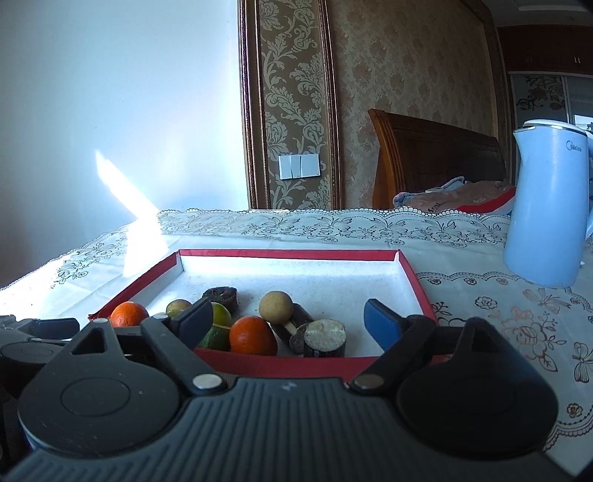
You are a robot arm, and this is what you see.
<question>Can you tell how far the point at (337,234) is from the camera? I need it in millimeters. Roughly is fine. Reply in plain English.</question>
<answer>From the lens, the point at (337,234) is about 525 millimeters away.</answer>
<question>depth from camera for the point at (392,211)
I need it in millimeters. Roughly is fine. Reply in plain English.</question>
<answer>The point at (392,211) lies at roughly 619 millimeters from the camera.</answer>
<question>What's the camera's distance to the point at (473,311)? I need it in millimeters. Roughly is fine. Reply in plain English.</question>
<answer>Along the camera's viewing axis, the point at (473,311) is 245 millimeters out.</answer>
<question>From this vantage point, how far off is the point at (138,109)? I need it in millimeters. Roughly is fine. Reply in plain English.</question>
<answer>The point at (138,109) appears at a camera distance of 782 millimeters.</answer>
